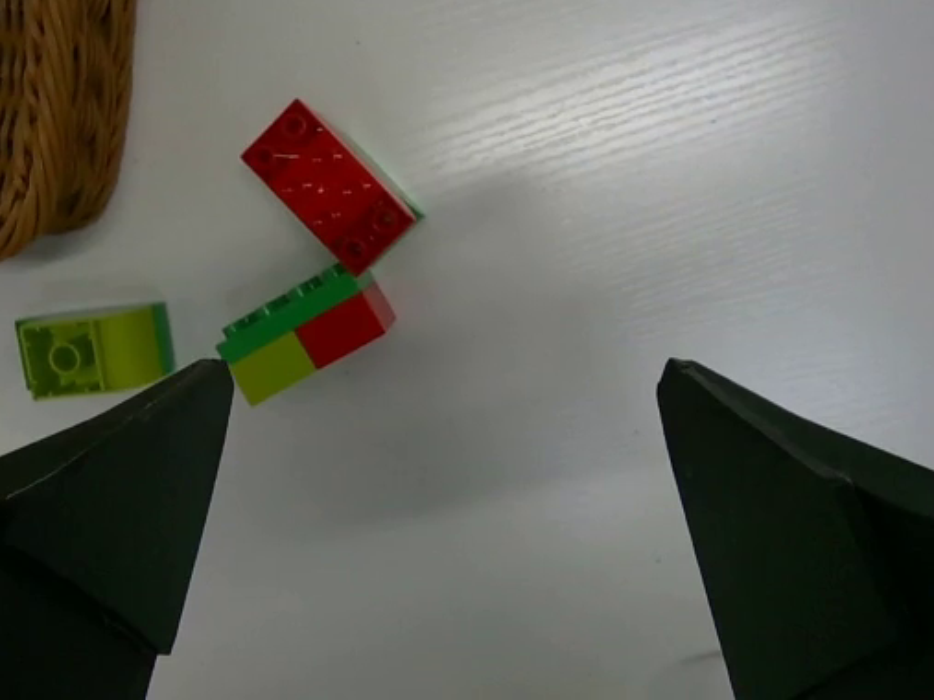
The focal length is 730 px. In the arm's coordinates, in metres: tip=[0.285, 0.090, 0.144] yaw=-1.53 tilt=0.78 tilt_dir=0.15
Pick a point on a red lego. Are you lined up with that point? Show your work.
Red lego: at (301, 157)
Where the gripper would land if lowered straight down: (486, 286)
Error right in the image: about -0.066 m
Error up in the image: about 0.052 m
Image right, in the arm's axes = (cos(yaw), sin(yaw)) = (cos(-1.53), sin(-1.53)) = (0.041, -0.999)
Image up, in the arm's axes = (-sin(yaw), cos(yaw)) = (0.999, 0.041)
Move = error right * image right + error up * image up = -0.066 * (0.041, -0.999) + 0.052 * (0.999, 0.041) = (0.049, 0.068) m
Goal = tip + move = (0.285, 0.090) + (0.049, 0.068) = (0.334, 0.158) m
Distance to move = sqrt(0.049^2 + 0.068^2) = 0.084 m
Lined up (within 0.02 m)? 0.084 >= 0.02, so no
